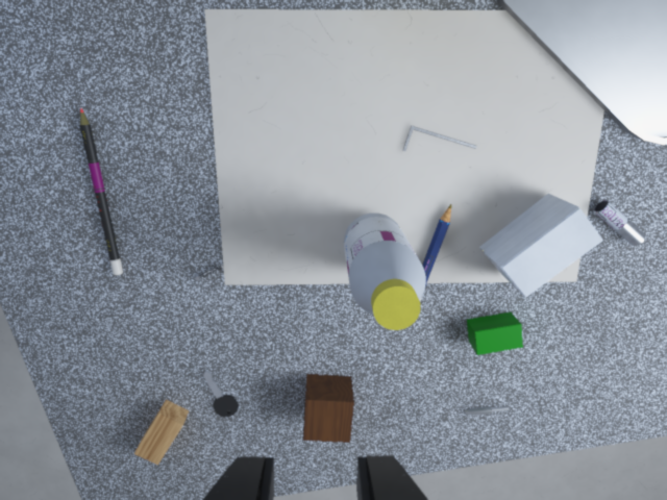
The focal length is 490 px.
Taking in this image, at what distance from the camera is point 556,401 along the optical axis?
0.502 metres

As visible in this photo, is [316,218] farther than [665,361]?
No

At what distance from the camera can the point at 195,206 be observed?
1.413 feet

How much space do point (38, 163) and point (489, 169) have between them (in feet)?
1.263

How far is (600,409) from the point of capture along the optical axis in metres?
0.506

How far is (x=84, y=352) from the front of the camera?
0.472 m

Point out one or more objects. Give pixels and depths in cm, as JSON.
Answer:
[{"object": "pencil", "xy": [436, 243], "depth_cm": 43.5}, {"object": "cube", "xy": [328, 408], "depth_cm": 44.6}, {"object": "pen", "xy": [100, 194], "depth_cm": 41.7}, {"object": "bottle", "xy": [384, 271], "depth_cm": 32.4}, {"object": "block", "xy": [541, 243], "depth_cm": 38.8}, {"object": "hex key", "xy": [437, 135], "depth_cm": 41.3}]

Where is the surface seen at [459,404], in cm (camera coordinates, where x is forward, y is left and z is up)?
(50.0, -12.8, -15.7)

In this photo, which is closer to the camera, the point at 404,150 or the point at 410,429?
the point at 404,150

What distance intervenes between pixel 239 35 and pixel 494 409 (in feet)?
1.382

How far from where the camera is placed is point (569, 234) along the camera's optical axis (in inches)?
15.22

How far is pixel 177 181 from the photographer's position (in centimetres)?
42.4

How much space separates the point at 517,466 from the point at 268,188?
3.906ft

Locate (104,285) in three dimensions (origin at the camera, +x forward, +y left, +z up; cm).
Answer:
(45.1, 21.0, -3.3)

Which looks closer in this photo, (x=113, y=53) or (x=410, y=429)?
(x=113, y=53)

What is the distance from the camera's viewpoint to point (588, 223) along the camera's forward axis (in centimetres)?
38.4

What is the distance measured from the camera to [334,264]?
1.472ft

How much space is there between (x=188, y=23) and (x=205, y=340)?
278 millimetres
